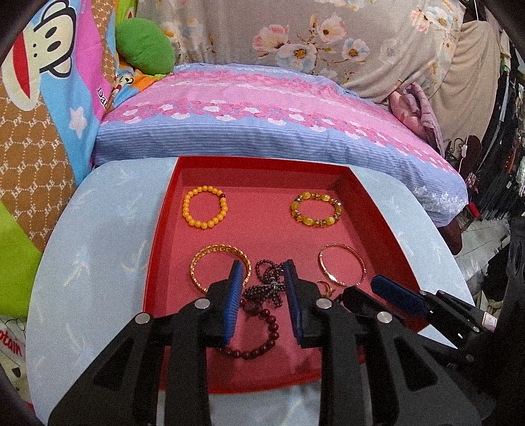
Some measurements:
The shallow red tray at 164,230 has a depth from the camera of 17.1 cm.
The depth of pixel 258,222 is 23.9 cm.
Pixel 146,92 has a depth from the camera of 44.6 cm.
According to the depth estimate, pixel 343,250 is 22.9 cm from the camera.
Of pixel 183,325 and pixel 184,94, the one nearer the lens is pixel 183,325.
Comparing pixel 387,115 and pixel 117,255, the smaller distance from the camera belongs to pixel 117,255.
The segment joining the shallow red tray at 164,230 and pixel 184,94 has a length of 44.3 cm.
